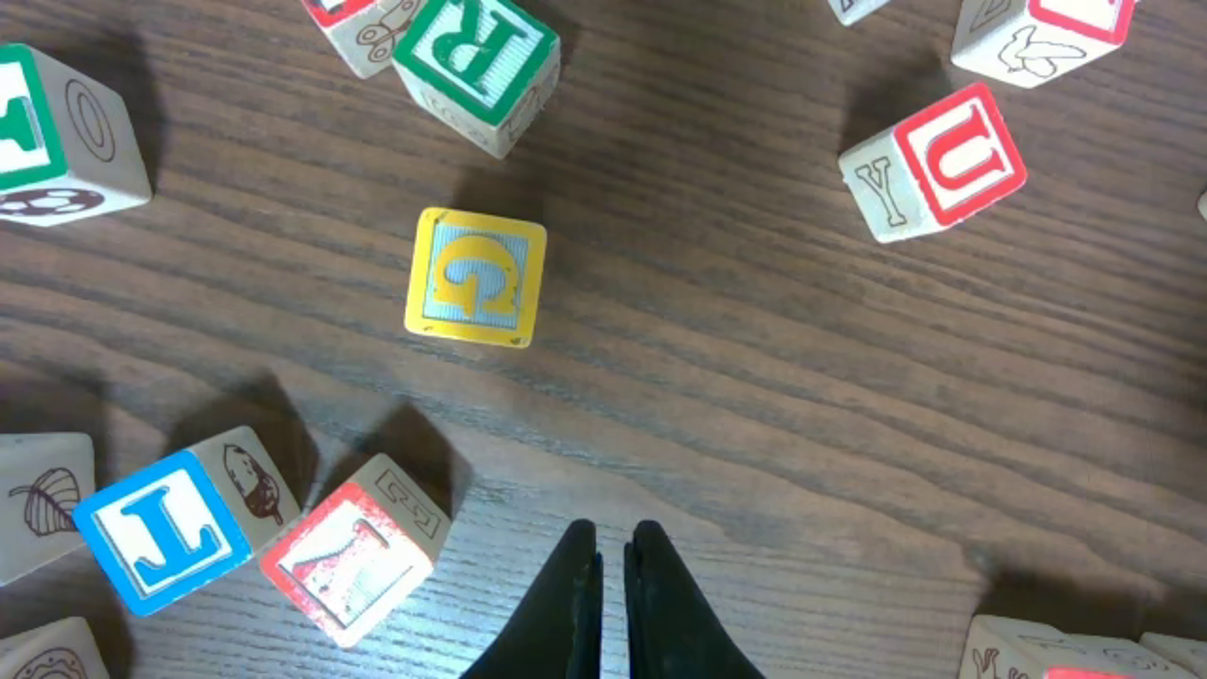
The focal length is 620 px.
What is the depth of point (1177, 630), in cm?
20.6
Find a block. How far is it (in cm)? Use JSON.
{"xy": [72, 172], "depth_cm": 13.6}
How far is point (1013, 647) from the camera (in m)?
0.179
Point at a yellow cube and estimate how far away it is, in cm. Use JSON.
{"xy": [479, 251], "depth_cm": 14.4}
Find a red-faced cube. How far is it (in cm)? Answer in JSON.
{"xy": [1025, 38], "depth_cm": 16.7}
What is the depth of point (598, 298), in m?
0.179
